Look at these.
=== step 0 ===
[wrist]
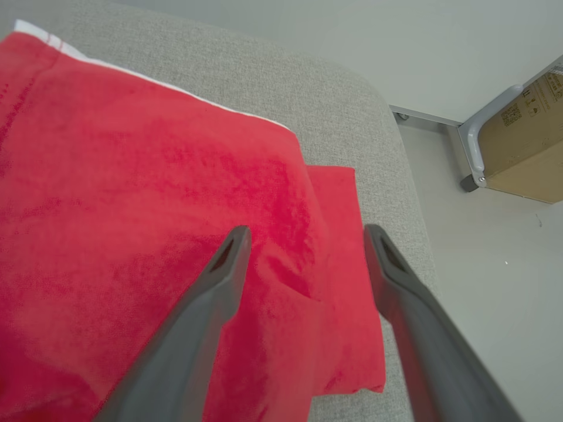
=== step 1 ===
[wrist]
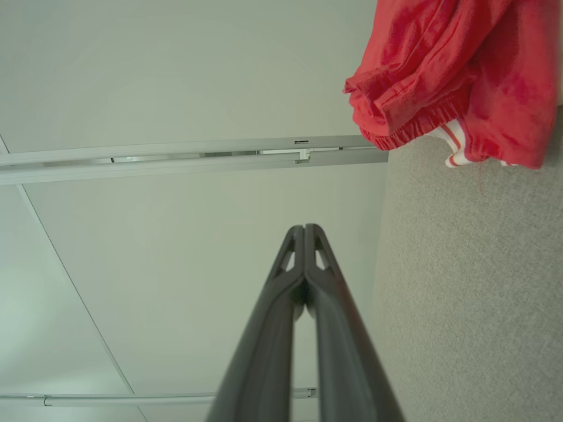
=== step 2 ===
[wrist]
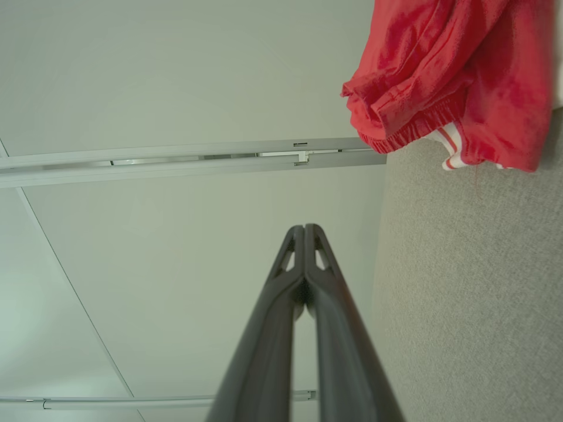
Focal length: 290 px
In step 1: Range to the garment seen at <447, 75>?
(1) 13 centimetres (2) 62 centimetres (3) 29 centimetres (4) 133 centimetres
1
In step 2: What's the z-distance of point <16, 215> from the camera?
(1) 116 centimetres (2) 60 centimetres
2
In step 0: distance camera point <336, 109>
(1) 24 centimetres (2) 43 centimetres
1
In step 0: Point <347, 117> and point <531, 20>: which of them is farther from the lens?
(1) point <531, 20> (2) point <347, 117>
1
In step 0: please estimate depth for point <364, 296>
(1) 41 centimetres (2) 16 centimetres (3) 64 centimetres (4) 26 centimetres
2
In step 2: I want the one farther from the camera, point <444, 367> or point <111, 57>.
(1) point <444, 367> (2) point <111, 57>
2
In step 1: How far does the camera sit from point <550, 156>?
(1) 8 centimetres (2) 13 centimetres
2
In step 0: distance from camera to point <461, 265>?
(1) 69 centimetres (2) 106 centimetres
1
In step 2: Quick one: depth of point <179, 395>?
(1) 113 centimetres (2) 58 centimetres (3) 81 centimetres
3
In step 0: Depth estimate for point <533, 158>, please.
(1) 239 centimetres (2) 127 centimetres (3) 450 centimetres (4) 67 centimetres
4
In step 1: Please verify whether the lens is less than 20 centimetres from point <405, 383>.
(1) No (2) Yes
1
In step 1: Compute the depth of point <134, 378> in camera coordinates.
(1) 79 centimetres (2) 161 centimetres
1
